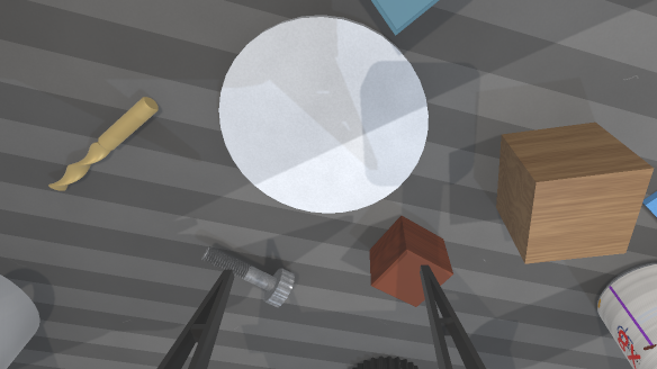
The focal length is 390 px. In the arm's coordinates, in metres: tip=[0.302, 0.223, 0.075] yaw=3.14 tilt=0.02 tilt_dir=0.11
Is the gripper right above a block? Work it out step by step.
Block: pixel (405, 260)
Spot straight below the gripper: (333, 202)
Offset right in the image: about 0.033 m
Offset up in the image: about -0.015 m
Image right, in the arm's axes = (cos(yaw), sin(yaw)) = (cos(3.14), sin(3.14)) = (-1.000, 0.002)
Image up, in the arm's axes = (-sin(yaw), cos(yaw)) = (-0.002, -1.000)
Move = offset right * image right + offset up * image up = 0.033 * (-1.000, 0.002) + (-0.015) * (-0.002, -1.000) = (-0.033, 0.015) m
Goal = tip + move = (0.302, 0.223) + (-0.033, 0.015) = (0.269, 0.238) m
Length of the move = sqrt((-0.033)^2 + 0.015^2) = 0.036 m
Lined up (within 0.02 m)? 0.036 >= 0.02, so no
